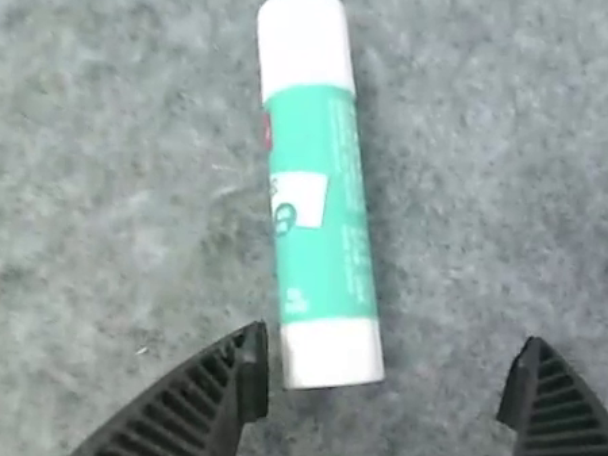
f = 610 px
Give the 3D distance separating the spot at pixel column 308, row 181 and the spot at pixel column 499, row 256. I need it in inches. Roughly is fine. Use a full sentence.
Measured in 3D, the distance from the spot at pixel column 308, row 181 to the spot at pixel column 499, row 256 is 2 in.

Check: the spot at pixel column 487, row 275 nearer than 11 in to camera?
Yes

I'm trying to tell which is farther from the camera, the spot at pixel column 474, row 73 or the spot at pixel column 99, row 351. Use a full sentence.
From the camera's viewpoint, the farther of the spot at pixel column 474, row 73 and the spot at pixel column 99, row 351 is the spot at pixel column 474, row 73.

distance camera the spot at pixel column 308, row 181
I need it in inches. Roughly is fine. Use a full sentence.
Relative to the camera, the spot at pixel column 308, row 181 sits at a depth of 5 in.

